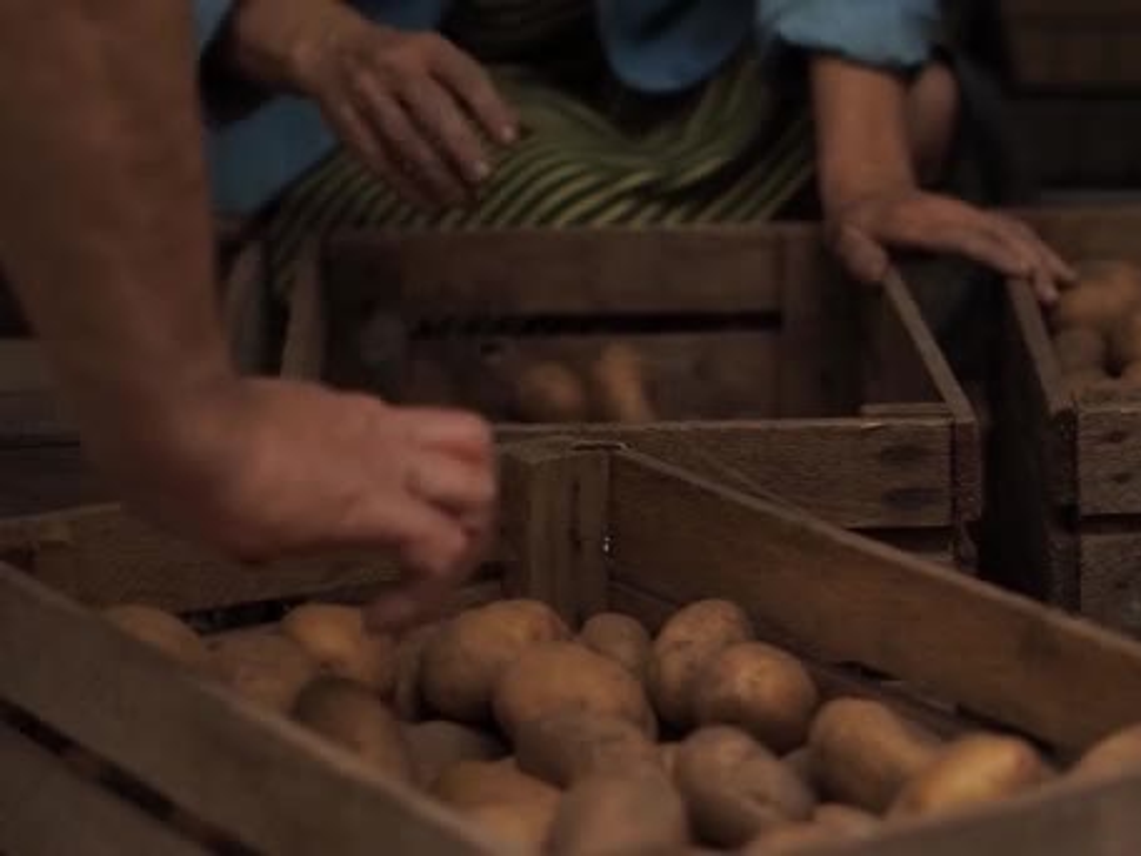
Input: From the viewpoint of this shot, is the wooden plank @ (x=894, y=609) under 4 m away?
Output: Yep.
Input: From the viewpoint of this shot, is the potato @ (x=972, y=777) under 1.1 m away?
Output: Nope.
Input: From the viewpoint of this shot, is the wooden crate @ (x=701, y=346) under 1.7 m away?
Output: Nope.
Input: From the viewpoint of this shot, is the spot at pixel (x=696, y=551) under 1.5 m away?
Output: Nope.
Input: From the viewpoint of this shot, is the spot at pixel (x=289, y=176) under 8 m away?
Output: Yep.
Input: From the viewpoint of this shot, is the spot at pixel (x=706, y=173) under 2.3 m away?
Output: Nope.
